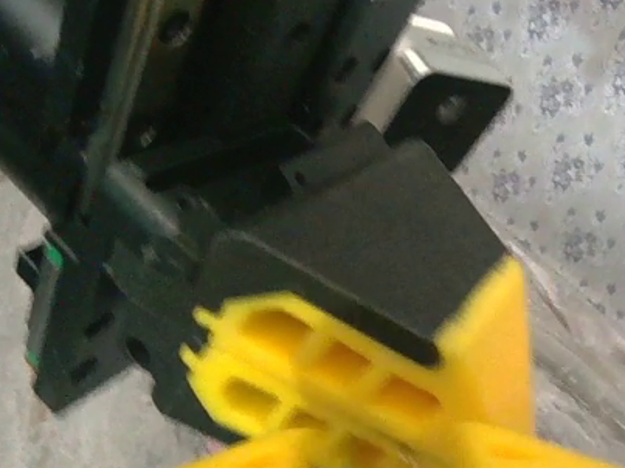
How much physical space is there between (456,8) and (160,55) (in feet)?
2.287

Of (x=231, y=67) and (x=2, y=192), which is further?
(x=2, y=192)

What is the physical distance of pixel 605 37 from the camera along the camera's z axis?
0.592m

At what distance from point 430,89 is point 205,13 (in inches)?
3.17

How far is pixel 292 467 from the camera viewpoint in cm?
8.8

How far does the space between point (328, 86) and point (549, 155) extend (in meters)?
0.622

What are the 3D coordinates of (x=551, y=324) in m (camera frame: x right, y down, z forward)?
(0.252, 0.096, 0.617)

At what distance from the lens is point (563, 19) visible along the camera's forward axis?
24.40 inches

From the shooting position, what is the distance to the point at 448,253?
10.5 cm

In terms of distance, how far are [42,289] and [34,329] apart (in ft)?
0.042

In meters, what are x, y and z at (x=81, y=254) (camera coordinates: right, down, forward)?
(-0.040, 0.004, 0.110)

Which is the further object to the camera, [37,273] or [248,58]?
[37,273]

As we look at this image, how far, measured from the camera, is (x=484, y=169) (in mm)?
748

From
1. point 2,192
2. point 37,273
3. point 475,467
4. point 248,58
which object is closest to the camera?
point 475,467

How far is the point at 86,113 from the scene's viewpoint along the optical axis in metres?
0.101

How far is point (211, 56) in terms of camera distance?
104 mm

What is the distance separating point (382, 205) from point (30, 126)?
2.56 inches

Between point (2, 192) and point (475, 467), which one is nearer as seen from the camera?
point (475, 467)

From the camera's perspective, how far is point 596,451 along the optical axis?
1.681 ft

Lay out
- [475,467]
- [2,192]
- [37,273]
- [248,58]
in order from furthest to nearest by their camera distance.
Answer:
1. [2,192]
2. [37,273]
3. [248,58]
4. [475,467]

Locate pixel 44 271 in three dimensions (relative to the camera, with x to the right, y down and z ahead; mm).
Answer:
(-50, 7, 119)

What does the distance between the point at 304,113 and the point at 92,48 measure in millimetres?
45

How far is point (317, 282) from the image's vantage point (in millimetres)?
90
